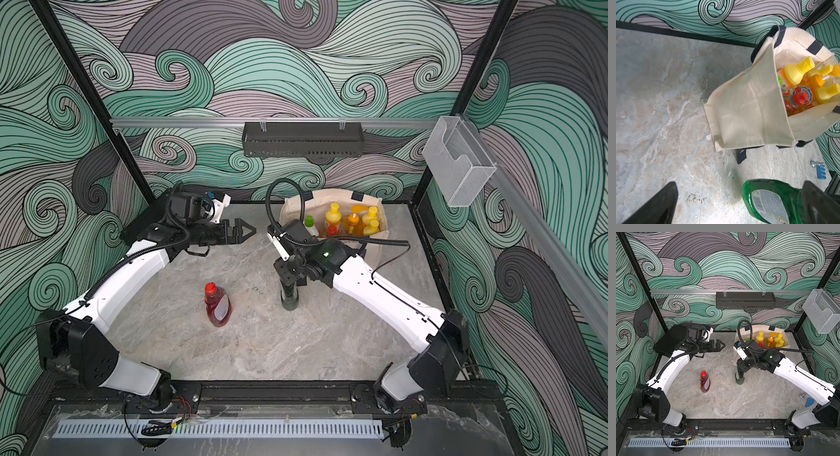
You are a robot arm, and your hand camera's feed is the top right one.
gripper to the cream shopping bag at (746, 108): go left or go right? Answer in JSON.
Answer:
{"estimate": "right"}
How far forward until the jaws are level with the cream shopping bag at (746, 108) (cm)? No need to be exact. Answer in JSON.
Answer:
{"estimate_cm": 15}
